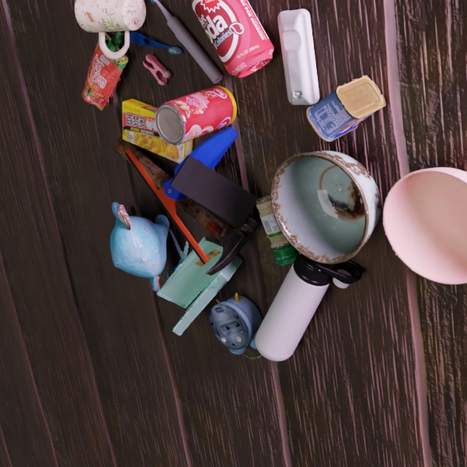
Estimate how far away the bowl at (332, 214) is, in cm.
99.5
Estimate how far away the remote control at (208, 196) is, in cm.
112.6
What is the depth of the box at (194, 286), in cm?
126.0
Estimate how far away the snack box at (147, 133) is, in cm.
124.8
